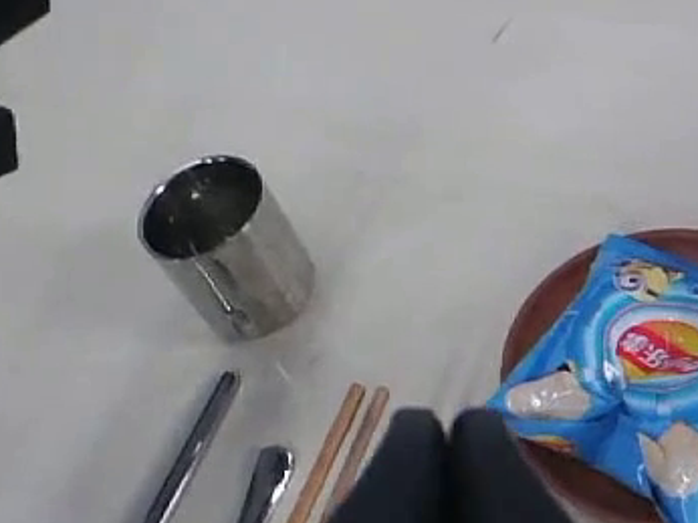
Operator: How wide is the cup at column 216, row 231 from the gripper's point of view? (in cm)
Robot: 6.5 centimetres
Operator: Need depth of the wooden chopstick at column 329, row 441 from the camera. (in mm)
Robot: 491 millimetres
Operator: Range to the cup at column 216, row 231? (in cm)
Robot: 53.6 centimetres
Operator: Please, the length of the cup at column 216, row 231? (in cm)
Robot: 10.0 centimetres
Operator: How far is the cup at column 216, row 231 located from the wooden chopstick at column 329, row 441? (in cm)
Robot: 13.0 centimetres
